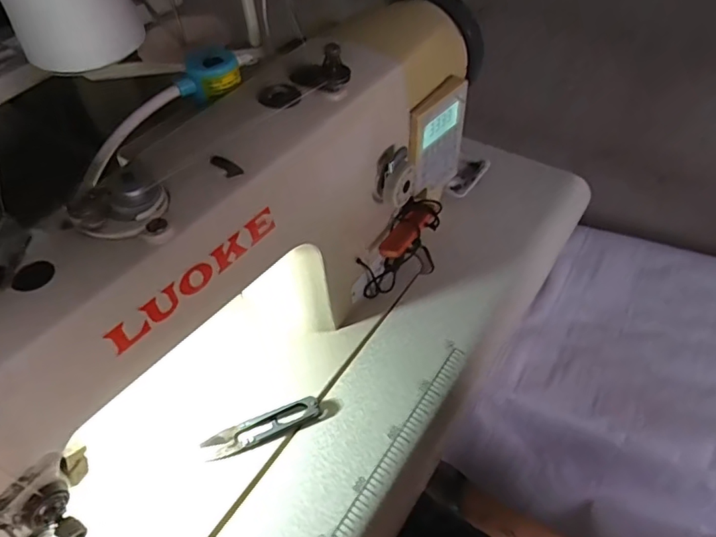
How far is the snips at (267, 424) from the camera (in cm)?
44.4
